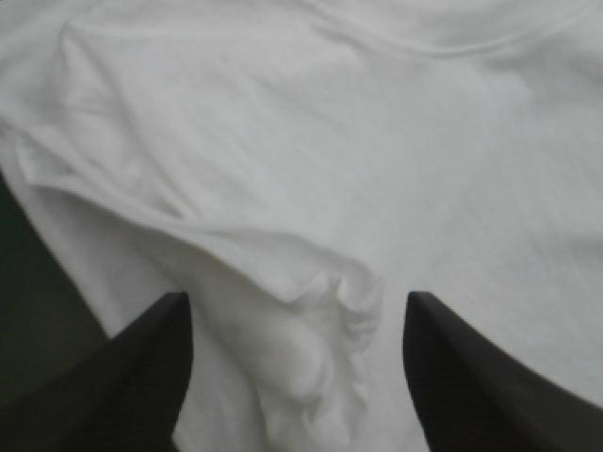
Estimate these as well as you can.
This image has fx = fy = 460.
(1) Where does the cloth at (321, 155) sit, left or right, with respect to the gripper?
Solution: right
(2) how far ahead along the gripper direction is the cloth at (321, 155)
Solution: 4.1 in
(3) In the wrist image, what vertical offset does the cloth at (321, 155) have from the end effector's pointing axis?
Solution: up by 0.7 in
